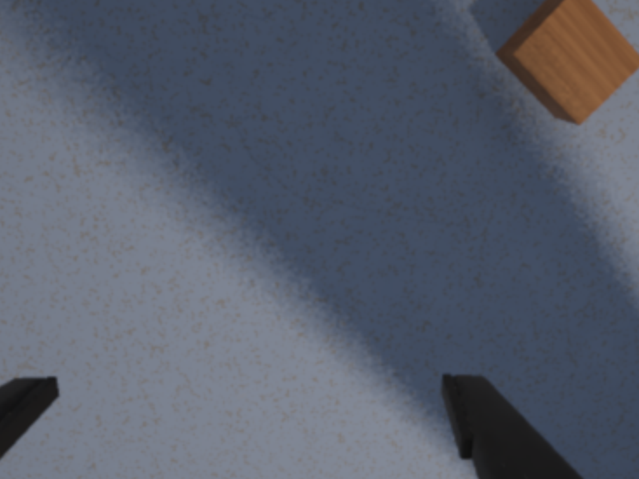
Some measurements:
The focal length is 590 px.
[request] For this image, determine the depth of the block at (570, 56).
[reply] around 15.5cm
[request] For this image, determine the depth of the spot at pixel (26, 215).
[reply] around 19.5cm
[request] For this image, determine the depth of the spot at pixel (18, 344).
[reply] around 21.0cm
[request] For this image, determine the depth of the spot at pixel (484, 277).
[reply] around 19.6cm
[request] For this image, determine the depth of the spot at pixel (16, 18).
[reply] around 17.7cm
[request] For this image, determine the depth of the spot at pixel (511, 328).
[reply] around 20.1cm
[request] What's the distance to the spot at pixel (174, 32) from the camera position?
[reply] around 17.7cm
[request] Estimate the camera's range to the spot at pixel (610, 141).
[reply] around 18.1cm
